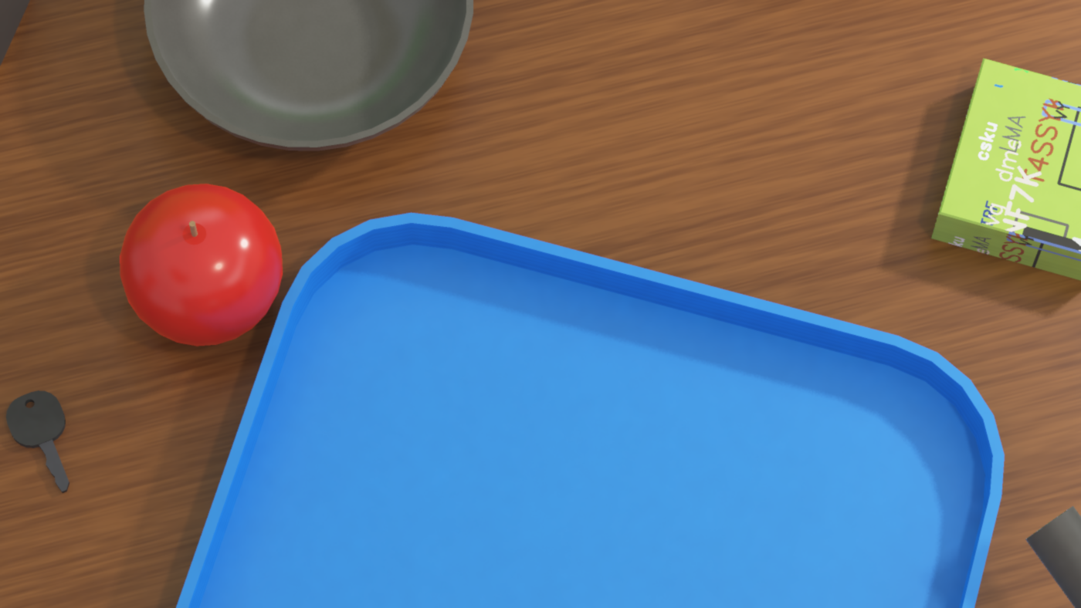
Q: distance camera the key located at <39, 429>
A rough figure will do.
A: 131cm
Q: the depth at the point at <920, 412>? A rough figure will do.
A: 132cm
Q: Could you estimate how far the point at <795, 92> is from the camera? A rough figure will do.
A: 138cm
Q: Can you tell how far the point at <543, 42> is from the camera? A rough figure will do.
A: 139cm
